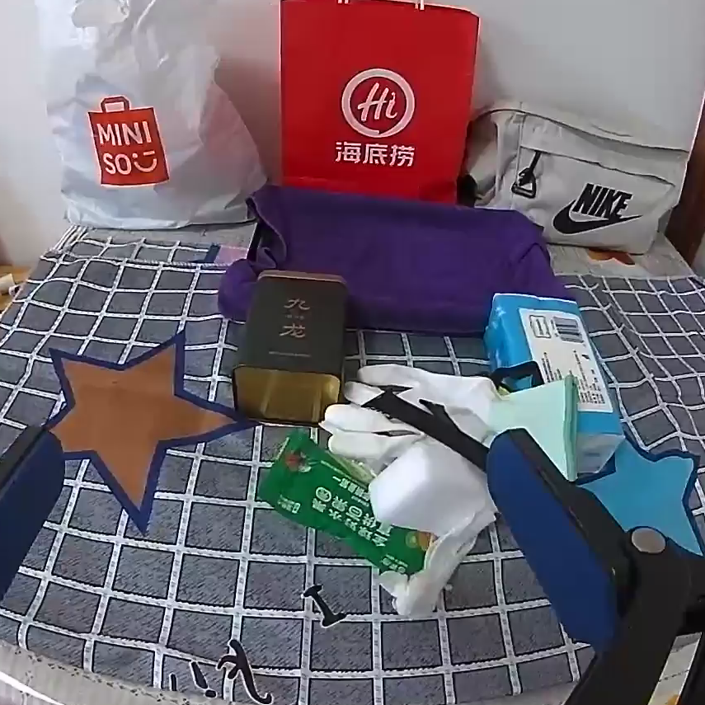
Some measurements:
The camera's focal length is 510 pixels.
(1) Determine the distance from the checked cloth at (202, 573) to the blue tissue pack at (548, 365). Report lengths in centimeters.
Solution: 29.8 centimeters
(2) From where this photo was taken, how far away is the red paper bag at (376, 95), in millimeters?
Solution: 548 millimeters
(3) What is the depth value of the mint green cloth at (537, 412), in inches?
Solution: 11.7 inches
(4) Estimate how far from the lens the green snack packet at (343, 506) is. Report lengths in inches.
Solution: 11.7 inches
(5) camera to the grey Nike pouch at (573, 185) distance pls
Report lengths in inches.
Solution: 22.2 inches
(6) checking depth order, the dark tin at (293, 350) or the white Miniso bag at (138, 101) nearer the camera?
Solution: the dark tin
